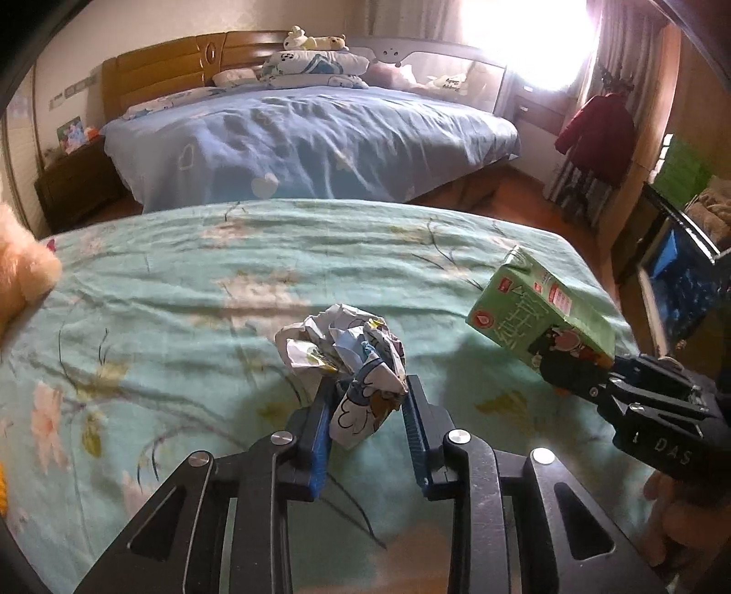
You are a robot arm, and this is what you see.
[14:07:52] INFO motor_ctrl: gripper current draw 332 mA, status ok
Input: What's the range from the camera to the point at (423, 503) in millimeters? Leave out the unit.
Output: 95
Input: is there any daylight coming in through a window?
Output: yes, at the top right
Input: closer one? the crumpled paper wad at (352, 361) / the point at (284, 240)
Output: crumpled paper wad at (352, 361)
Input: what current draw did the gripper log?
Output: the gripper logged a current draw of 332 mA.
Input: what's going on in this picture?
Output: a gripper is reaching toward some crumpled printed paper on a floral sheet, with a second gripper by a green carton and a bed in the background.
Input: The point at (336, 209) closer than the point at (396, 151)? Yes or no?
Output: Yes.
